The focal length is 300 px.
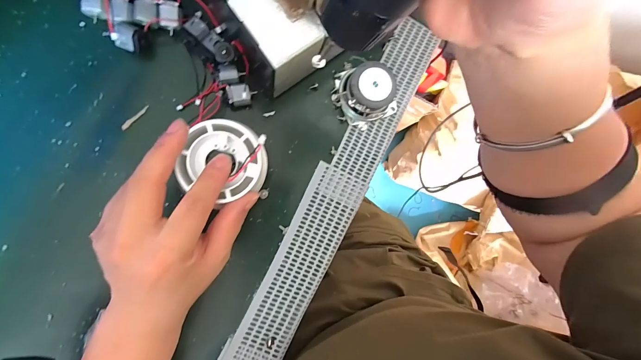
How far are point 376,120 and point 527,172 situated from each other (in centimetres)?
14.4

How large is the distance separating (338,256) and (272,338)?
0.457ft

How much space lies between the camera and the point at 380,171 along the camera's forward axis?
1.06 m

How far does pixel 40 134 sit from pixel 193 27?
0.15 metres

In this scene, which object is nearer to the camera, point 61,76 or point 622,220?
point 622,220

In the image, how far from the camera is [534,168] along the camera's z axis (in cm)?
19.7

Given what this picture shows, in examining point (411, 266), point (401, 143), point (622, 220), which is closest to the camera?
point (622, 220)

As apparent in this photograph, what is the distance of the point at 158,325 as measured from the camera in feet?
0.63

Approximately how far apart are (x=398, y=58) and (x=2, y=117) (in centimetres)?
35.3

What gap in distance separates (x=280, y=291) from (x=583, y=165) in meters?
0.25

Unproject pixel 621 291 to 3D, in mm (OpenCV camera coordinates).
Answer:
(157, 58, 155)

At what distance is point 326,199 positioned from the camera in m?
0.29

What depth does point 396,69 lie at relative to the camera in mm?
312

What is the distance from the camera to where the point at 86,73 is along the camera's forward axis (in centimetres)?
25.5

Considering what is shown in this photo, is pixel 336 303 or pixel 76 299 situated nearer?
pixel 76 299

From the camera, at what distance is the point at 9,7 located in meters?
0.24

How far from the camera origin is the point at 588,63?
0.433 feet

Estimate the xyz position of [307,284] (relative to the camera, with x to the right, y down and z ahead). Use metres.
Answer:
(-0.013, 0.100, 0.285)

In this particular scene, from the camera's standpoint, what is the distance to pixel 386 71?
27.8 cm

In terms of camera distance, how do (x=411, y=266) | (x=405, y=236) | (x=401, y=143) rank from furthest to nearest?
(x=401, y=143) > (x=405, y=236) > (x=411, y=266)

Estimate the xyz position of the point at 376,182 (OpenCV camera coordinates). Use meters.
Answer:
(0.199, 0.009, 1.063)

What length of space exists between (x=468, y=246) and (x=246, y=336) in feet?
3.19

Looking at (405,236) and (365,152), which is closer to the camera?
(365,152)
